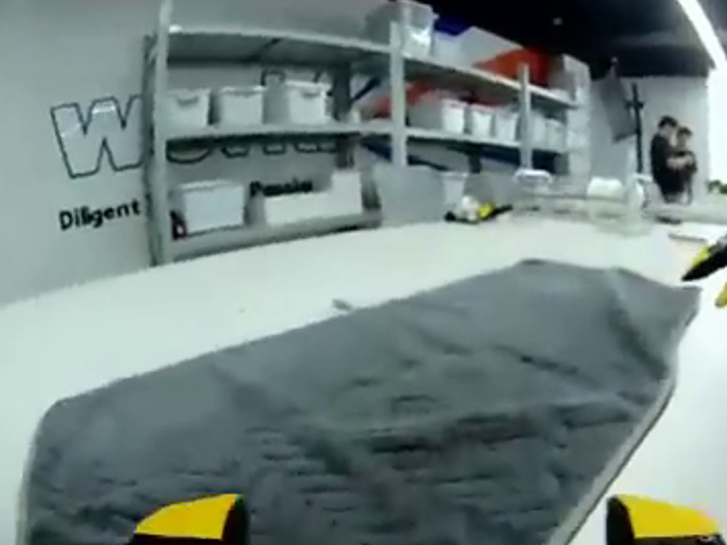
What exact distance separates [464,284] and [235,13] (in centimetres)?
291.4

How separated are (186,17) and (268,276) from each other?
2.571m

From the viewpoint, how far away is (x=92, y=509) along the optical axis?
172 mm

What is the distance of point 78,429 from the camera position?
0.810 feet

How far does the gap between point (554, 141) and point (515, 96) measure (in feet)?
1.982

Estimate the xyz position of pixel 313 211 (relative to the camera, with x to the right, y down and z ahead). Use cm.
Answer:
(-31.6, -38.3, 269.0)

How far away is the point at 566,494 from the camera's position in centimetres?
17.0

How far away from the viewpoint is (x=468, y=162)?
408.5cm

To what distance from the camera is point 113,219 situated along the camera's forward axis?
90.94 inches

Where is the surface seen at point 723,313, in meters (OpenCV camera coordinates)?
(0.431, 0.039, 0.388)

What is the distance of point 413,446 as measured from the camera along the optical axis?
22.9 cm

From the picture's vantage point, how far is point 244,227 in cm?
243.1

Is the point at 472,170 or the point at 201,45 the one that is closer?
the point at 201,45

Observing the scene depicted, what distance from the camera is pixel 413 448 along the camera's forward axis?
0.226 metres

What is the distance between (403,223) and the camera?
2448 mm

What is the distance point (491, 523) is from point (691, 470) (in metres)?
0.117

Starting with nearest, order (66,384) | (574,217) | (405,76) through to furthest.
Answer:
(66,384)
(574,217)
(405,76)

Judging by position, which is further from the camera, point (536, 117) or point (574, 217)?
point (536, 117)

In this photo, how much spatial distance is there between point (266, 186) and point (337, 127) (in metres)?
0.730

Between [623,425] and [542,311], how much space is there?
0.755ft

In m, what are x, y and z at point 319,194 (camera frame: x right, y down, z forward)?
(-0.282, -0.489, 2.705)

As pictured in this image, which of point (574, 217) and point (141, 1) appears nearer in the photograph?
point (574, 217)

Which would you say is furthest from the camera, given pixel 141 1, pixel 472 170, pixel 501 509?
pixel 472 170
